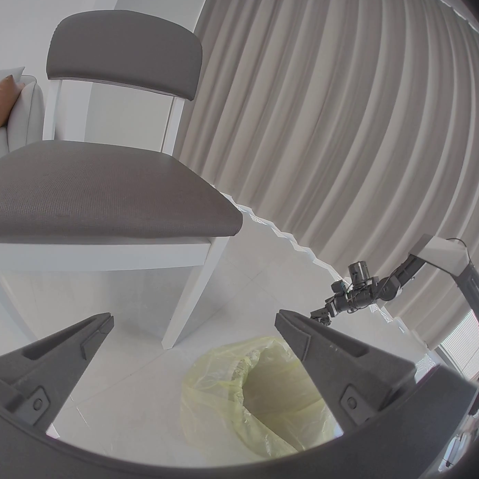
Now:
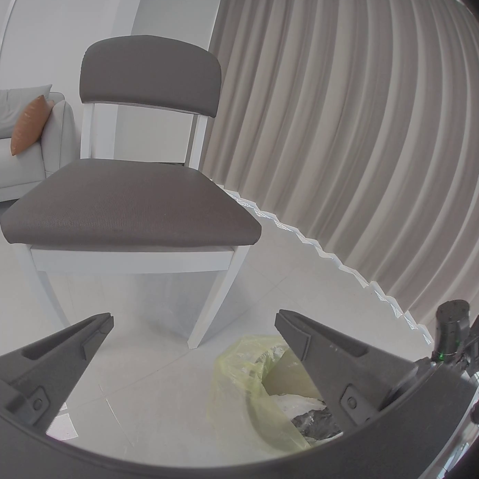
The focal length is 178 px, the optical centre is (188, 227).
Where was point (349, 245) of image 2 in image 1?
[324, 239]
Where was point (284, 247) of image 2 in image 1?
[260, 240]
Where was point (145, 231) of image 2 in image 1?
[101, 217]
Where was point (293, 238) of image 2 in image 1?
[268, 232]
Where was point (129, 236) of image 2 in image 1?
[80, 224]
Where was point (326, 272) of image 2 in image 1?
[302, 266]
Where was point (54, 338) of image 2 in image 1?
on the gripper
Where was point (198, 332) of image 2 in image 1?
[172, 332]
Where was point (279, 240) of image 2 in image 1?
[254, 233]
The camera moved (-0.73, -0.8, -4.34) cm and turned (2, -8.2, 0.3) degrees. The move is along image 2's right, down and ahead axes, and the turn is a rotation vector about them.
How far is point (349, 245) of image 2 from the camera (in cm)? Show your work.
Match in image 1: (324, 239)
Lens distortion: too large to triangulate
Estimated depth ≈ 98.9 cm
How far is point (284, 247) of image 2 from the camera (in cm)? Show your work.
Match in image 1: (260, 240)
Lens distortion: too large to triangulate
Estimated depth ≈ 111.5 cm
